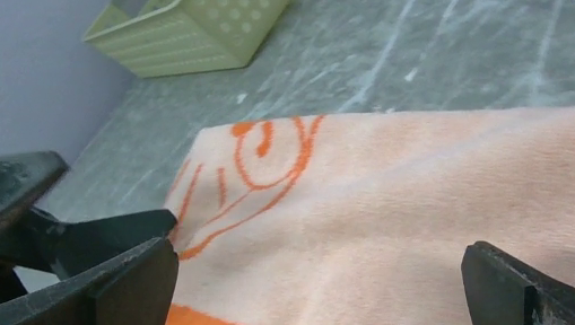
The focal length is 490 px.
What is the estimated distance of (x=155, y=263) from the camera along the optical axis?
0.14m

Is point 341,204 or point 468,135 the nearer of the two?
point 468,135

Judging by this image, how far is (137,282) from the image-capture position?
124 mm

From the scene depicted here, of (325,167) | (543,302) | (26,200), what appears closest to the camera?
(543,302)

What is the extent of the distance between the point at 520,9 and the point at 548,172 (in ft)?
0.44

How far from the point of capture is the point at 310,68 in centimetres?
37.6

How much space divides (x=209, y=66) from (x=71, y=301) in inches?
16.41

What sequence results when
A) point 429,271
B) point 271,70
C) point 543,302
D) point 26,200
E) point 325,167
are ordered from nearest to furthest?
point 543,302
point 429,271
point 26,200
point 325,167
point 271,70

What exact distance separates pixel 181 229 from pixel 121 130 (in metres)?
0.31

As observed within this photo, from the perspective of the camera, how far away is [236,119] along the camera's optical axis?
410 mm

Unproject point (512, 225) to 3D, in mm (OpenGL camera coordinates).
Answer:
(80, -22, -166)

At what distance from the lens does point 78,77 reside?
678 mm

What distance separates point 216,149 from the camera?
1.074ft

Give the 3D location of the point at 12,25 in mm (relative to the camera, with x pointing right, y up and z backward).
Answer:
(-327, 164, -631)

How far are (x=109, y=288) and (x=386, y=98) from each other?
21.5 centimetres

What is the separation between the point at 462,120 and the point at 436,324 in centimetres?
8.4

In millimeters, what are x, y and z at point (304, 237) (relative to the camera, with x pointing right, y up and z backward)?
(9, -38, -245)

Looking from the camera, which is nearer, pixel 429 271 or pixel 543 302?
pixel 543 302

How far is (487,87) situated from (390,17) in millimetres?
122

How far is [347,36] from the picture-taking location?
1.195 ft

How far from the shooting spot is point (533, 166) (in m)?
0.16

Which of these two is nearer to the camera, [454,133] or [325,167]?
[454,133]

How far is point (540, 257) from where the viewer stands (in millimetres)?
154
